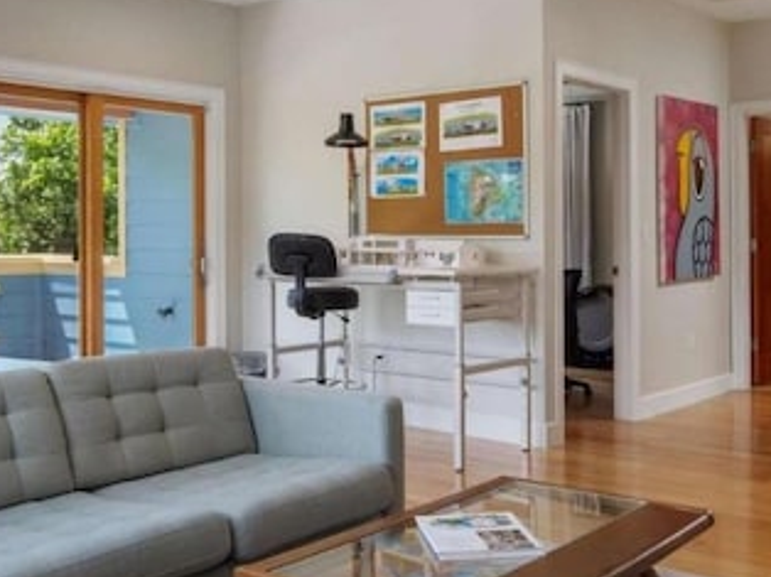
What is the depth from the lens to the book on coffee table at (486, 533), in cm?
250.0
